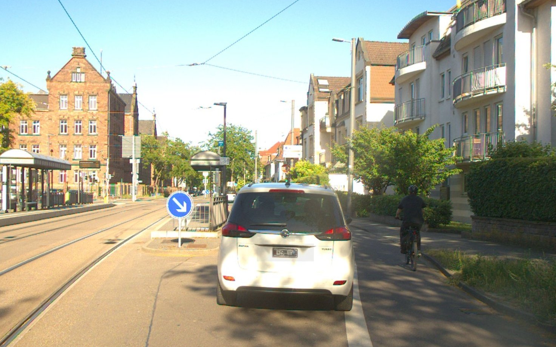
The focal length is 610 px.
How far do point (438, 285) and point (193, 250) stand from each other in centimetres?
600

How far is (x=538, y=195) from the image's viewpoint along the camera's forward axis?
50.9ft

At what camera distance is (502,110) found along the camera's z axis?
26.4 metres

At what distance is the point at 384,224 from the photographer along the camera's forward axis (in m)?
27.0

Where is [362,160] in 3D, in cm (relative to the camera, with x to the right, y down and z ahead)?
(479, -70, 3488)

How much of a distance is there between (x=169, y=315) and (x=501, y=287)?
5430 millimetres

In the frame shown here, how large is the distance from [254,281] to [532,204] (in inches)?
432

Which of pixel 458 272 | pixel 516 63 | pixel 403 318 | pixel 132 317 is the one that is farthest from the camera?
pixel 516 63

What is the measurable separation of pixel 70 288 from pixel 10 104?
171 ft

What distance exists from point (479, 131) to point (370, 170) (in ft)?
24.7

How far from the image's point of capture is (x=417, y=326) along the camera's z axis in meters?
7.24

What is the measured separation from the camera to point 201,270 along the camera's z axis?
1149 centimetres

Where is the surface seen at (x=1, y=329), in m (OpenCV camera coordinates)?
(-3.04, 1.63, 6.56)

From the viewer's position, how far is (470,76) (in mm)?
27907

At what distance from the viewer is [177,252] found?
14.3 meters

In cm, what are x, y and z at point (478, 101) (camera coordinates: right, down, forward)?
(931, -320, 2884)

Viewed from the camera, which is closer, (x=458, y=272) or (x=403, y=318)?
(x=403, y=318)

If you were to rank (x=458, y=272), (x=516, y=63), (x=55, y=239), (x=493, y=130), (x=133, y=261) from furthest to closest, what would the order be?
(x=493, y=130), (x=516, y=63), (x=55, y=239), (x=133, y=261), (x=458, y=272)

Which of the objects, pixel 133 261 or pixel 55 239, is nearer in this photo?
pixel 133 261

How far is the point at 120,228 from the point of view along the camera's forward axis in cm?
2414

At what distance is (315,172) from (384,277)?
46011 mm

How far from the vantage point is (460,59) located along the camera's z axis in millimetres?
30998

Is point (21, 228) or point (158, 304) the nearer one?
point (158, 304)
